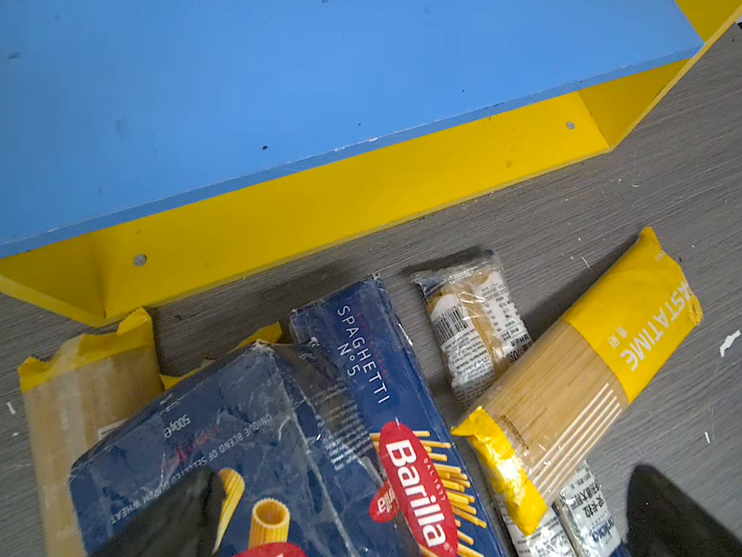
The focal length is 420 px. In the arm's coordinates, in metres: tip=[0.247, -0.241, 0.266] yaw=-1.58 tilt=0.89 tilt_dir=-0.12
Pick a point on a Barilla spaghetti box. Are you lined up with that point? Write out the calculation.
Barilla spaghetti box: pixel (387, 401)
Where the gripper would land if it went straight down: (376, 470)
Offset right in the picture ≈ 0.010 m
Offset up in the picture ≈ 0.036 m
Picture right, in the arm's axes = (cos(yaw), sin(yaw)) = (cos(-1.58), sin(-1.58)) = (-0.009, -1.000)
Picture up, in the arm's axes = (-sin(yaw), cos(yaw)) = (1.000, -0.009)
Move = offset right × picture right + offset up × picture up = 0.010 × (-0.009, -1.000) + 0.036 × (1.000, -0.009) = (0.036, -0.010) m
Target = tip + move = (0.247, -0.241) + (0.036, -0.010) = (0.283, -0.251) m
Length of the move = √(0.036² + (-0.010)²) = 0.037 m
Lined up (within 0.02 m)? 0.037 ≥ 0.02, so no
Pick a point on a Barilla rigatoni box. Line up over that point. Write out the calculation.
Barilla rigatoni box: pixel (257, 479)
Where the gripper would land if it went straight down: (376, 470)
Offset right in the picture ≈ -0.061 m
Offset up in the picture ≈ -0.005 m
Picture right, in the arm's axes = (cos(yaw), sin(yaw)) = (cos(-1.58), sin(-1.58)) = (-0.009, -1.000)
Picture up, in the arm's axes = (-sin(yaw), cos(yaw)) = (1.000, -0.009)
Move = offset right × picture right + offset up × picture up = -0.061 × (-0.009, -1.000) + (-0.005) × (1.000, -0.009) = (-0.004, 0.061) m
Target = tip + move = (0.247, -0.241) + (-0.004, 0.061) = (0.243, -0.180) m
Length of the move = √((-0.004)² + 0.061²) = 0.061 m
Lined up to begin with (within 0.02 m)? 0.061 ≥ 0.02, so no
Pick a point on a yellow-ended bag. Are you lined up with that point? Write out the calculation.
Yellow-ended bag: pixel (584, 381)
Where the gripper would land if it went straight down: (376, 470)
Offset right in the picture ≈ 0.163 m
Offset up in the picture ≈ 0.053 m
Picture right, in the arm's axes = (cos(yaw), sin(yaw)) = (cos(-1.58), sin(-1.58)) = (-0.009, -1.000)
Picture up, in the arm's axes = (-sin(yaw), cos(yaw)) = (1.000, -0.009)
Move = offset right × picture right + offset up × picture up = 0.163 × (-0.009, -1.000) + 0.053 × (1.000, -0.009) = (0.052, -0.163) m
Target = tip + move = (0.247, -0.241) + (0.052, -0.163) = (0.299, -0.404) m
Length of the move = √(0.052² + (-0.163)²) = 0.171 m
Lined up (within 0.02 m)? 0.171 ≥ 0.02, so no
